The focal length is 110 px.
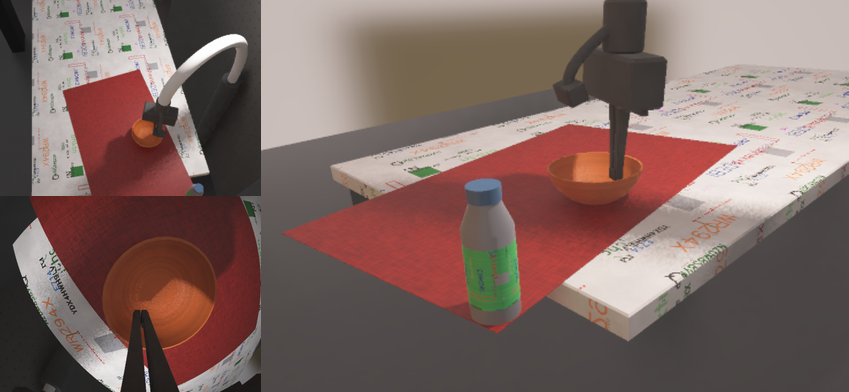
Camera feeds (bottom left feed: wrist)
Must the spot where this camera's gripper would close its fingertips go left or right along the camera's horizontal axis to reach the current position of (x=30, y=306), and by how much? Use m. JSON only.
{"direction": "left", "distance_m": 0.476}

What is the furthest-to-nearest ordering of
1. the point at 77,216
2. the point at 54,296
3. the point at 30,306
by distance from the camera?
the point at 30,306, the point at 54,296, the point at 77,216

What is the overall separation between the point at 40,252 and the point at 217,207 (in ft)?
0.98

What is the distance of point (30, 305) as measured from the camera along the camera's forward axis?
38.2cm

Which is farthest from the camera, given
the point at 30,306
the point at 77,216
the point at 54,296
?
the point at 30,306

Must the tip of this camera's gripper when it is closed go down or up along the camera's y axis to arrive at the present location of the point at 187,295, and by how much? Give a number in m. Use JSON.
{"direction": "up", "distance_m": 0.022}

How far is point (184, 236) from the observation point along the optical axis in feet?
0.42

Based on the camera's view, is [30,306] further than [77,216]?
Yes

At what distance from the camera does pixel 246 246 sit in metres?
0.13

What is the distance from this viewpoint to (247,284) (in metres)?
0.15

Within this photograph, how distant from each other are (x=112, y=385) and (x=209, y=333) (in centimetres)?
28.3

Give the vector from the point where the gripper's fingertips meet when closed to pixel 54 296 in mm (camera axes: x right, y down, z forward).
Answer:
(-131, -21, 25)

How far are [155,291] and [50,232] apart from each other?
17.5 cm

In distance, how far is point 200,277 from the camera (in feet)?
0.40

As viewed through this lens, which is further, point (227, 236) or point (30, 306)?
point (30, 306)

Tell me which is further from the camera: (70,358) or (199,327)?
(70,358)

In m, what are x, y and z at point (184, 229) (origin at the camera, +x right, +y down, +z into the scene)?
(0.075, -0.089, 0.125)

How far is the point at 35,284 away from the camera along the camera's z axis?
0.471 ft

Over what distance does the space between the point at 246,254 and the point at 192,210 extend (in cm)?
15.2

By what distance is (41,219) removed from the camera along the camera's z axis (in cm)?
10.9

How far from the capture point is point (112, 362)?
20.2 centimetres

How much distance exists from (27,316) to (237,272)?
2.309ft

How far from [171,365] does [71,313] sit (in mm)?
239

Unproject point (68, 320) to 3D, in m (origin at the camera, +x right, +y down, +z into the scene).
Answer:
(-0.104, 0.045, 0.166)

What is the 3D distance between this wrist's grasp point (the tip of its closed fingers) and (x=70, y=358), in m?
0.45

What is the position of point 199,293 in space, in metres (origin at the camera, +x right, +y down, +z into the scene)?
(0.092, -0.001, 0.130)

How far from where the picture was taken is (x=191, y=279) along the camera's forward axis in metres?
0.13
